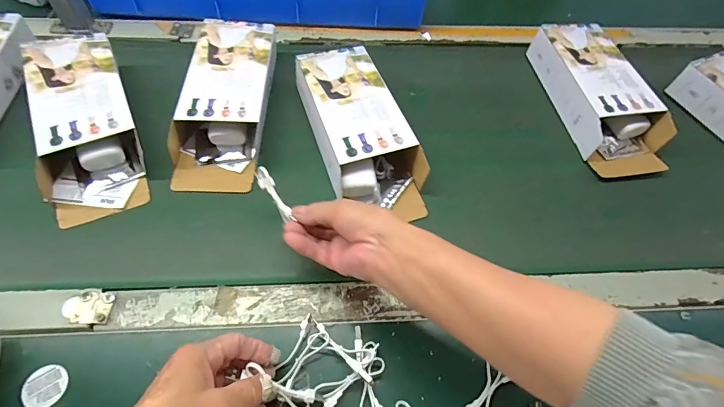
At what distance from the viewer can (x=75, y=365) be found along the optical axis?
13.54 inches

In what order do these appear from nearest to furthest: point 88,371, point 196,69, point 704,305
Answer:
point 88,371, point 704,305, point 196,69

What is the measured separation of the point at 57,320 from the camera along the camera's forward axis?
1.185 ft

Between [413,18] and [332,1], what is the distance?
0.428ft

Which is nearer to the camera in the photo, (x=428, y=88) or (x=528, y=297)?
(x=528, y=297)

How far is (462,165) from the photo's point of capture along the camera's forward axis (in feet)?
1.654

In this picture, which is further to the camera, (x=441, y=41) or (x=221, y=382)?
(x=441, y=41)

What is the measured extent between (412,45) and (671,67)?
42.6 cm

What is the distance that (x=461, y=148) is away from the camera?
1.696ft

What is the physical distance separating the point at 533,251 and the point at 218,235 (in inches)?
13.90

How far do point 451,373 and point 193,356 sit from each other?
0.724ft

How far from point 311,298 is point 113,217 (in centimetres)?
24.3

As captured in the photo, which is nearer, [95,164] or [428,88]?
[95,164]

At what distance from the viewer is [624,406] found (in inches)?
9.03

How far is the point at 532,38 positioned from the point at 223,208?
52.8cm

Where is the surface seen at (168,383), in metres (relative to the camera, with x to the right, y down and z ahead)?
(-0.127, 0.119, 0.257)

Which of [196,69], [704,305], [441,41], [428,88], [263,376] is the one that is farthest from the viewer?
[441,41]

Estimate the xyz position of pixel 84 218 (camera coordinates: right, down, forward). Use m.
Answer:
(-0.305, 0.017, 0.428)

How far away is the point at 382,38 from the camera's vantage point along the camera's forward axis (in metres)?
0.632

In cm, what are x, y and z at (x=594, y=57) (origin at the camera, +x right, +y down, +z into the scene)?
(32.6, -20.5, 54.9)

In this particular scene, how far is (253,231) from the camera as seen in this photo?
1.421 ft

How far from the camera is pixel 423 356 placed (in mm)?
365

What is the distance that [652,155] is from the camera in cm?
50.9
